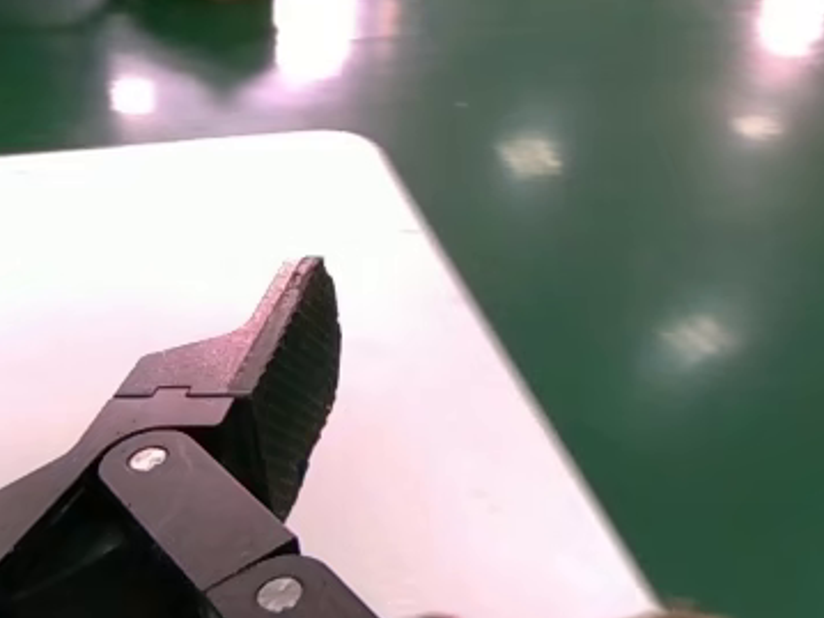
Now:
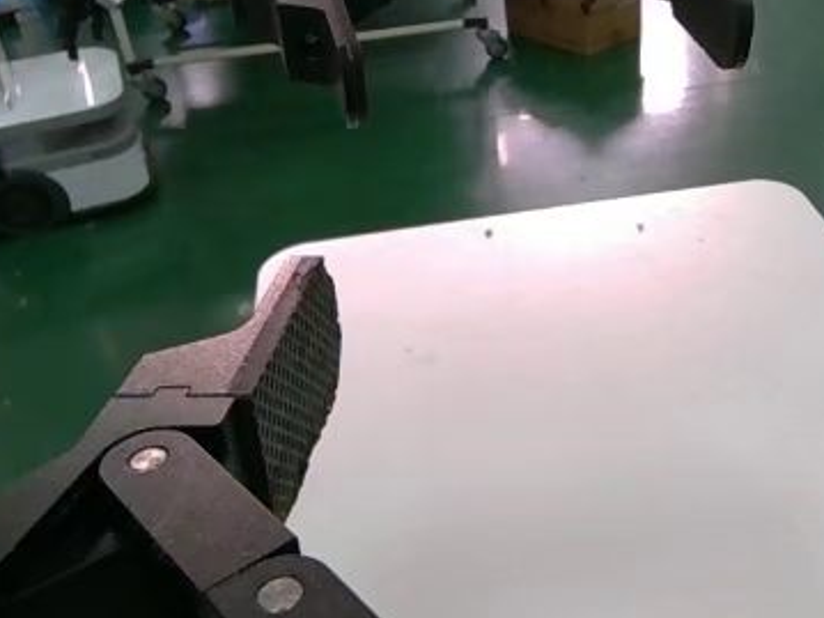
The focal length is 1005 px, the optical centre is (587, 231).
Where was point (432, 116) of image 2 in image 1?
[26, 49]
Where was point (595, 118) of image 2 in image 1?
[222, 65]
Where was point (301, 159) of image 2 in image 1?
out of view
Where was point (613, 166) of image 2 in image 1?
[236, 117]
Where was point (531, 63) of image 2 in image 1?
[157, 2]
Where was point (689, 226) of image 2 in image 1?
[252, 174]
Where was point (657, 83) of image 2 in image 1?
[288, 35]
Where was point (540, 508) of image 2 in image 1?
[32, 460]
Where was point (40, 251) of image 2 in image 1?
out of view
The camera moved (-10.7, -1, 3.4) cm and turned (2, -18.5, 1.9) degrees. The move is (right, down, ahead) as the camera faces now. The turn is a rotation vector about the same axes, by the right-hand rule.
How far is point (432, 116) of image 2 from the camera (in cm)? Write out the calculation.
In image 1: (26, 49)
Lens distortion: small
With the camera's turn undone = (26, 49) rotated by (-2, 18.5, -1.9) degrees = (395, 115)
Disparity in x = 395 - 432 = -37 px
Pixels from centre = 395 - 587 = -192 px
Depth = (focal length * move right - pixels from centre * move ahead) / disparity = (1005 * (-10.7) - (-192) * 3.4) / (-37) = (-10753.5 - (-652.8)) / (-37) = -10100.7 / (-37) = 273.0 cm
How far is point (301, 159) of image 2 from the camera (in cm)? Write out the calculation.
In image 1: out of view, so can't triangulate
Estimated depth ≈ 253.4 cm
